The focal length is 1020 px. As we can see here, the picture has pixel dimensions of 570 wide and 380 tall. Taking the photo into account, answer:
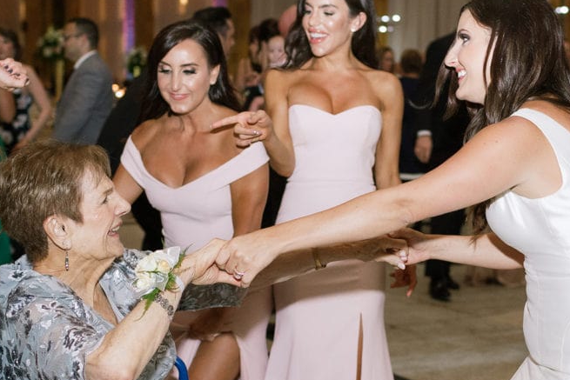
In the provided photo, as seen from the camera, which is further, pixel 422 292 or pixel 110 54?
pixel 110 54

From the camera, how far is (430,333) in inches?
214

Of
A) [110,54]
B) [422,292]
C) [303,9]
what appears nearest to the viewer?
[303,9]

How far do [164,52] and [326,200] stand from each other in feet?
2.25

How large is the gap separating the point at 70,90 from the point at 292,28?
8.14 feet

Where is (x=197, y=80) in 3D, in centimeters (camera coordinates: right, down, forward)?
(-27, -33, 311)

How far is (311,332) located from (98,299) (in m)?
1.05

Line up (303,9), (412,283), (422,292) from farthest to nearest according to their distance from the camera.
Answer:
(422,292) → (303,9) → (412,283)

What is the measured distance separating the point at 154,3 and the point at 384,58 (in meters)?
9.93

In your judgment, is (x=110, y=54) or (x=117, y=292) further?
(x=110, y=54)

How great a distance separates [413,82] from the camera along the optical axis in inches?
313

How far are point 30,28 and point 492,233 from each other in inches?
776

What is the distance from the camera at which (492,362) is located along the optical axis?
189 inches

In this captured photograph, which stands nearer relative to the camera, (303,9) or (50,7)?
(303,9)

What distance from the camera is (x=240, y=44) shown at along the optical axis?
16406mm

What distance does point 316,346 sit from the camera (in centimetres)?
310

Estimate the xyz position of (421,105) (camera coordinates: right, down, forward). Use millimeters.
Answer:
(747, -462, 5660)

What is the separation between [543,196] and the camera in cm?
185

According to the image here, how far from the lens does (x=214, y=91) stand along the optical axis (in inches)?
126

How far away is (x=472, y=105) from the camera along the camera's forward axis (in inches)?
86.7

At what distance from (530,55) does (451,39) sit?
12.3ft

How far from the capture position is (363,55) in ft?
11.1

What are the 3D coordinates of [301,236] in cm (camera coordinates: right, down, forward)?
(3, 9, 191)
